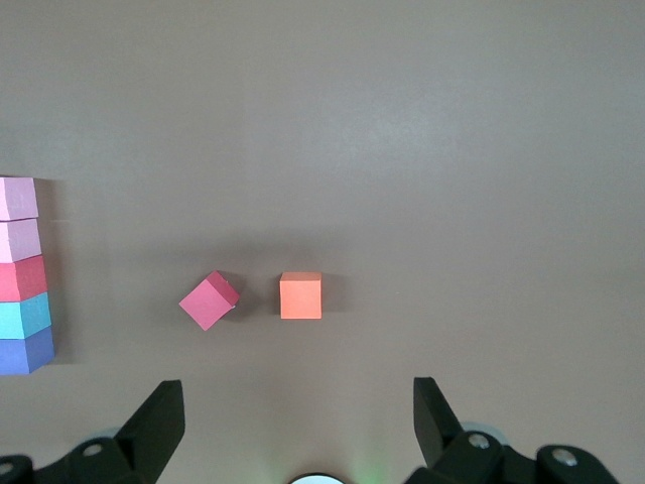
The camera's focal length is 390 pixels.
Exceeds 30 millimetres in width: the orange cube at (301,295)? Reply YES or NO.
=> YES
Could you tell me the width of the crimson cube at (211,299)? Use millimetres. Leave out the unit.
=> 76
